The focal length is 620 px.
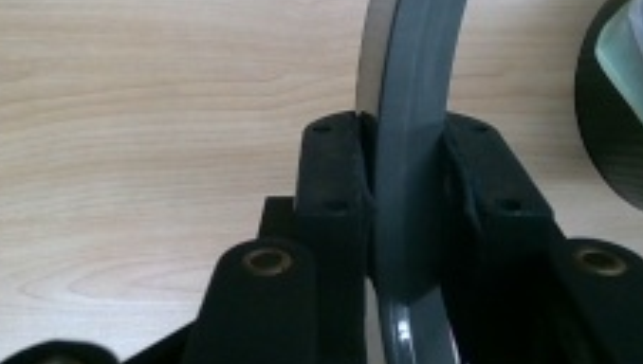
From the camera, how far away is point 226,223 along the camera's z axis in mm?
402

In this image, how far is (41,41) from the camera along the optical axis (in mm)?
377

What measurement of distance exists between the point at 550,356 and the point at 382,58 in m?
0.047

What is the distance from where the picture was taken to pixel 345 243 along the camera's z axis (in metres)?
0.079

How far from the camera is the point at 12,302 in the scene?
370mm

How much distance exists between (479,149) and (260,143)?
1.069 feet

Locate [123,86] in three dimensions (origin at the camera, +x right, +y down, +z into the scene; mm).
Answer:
(-125, -61, 389)

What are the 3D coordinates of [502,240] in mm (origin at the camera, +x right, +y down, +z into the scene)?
(23, 7, 78)

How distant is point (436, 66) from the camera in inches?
3.59

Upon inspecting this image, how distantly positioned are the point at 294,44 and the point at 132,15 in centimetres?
10.7

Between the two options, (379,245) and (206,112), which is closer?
(379,245)

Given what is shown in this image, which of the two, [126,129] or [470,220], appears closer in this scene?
[470,220]

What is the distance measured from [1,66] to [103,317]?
163 mm

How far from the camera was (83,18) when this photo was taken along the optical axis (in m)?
0.384

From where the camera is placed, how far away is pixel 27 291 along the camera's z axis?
372 mm

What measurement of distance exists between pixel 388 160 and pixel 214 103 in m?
0.324

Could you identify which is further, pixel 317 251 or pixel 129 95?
pixel 129 95

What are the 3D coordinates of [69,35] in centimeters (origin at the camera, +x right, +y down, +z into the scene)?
(-15.7, -9.2, 38.1)

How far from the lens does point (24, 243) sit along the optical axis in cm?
37.2

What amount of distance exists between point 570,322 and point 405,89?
4.0cm

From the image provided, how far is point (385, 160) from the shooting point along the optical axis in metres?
0.093
